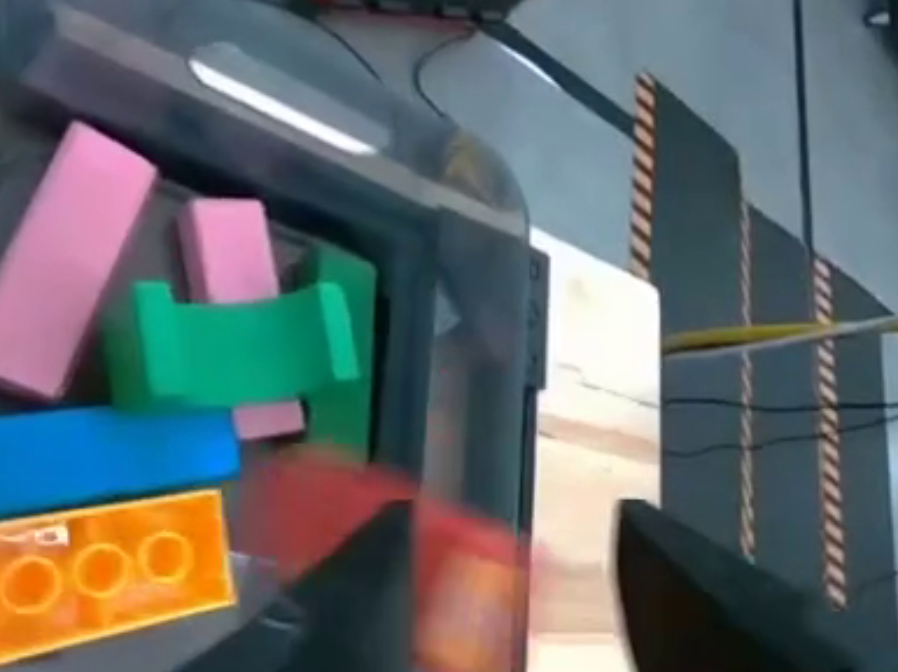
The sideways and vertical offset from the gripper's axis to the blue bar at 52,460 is 4.5 inches left and 0.9 inches down.
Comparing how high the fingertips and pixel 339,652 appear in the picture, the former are higher.
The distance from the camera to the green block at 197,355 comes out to 8.4 inches.
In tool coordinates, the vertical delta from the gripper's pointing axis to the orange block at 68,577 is 1.9 inches down.
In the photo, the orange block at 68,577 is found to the left of the gripper.
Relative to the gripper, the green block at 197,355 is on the left.
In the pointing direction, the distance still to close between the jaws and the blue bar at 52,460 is 3.1 inches.
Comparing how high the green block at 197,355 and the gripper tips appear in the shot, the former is higher.
